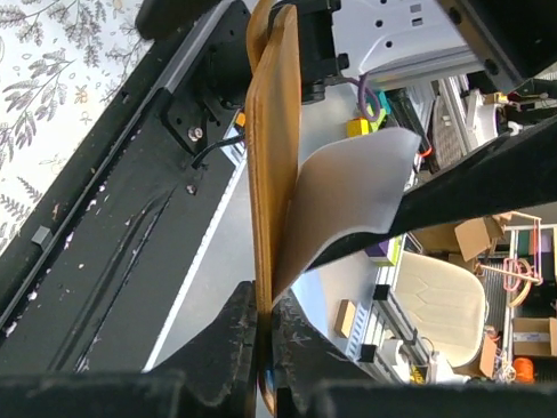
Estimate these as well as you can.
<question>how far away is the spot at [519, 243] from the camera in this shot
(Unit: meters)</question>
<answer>3.970 m.</answer>
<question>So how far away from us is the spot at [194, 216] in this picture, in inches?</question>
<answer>18.7 in.</answer>
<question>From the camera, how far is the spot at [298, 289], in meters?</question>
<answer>0.622 m.</answer>
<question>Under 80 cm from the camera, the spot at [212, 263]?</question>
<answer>Yep.</answer>
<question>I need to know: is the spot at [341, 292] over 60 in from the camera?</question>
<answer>Nope.</answer>
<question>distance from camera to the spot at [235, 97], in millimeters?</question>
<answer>504 mm.</answer>
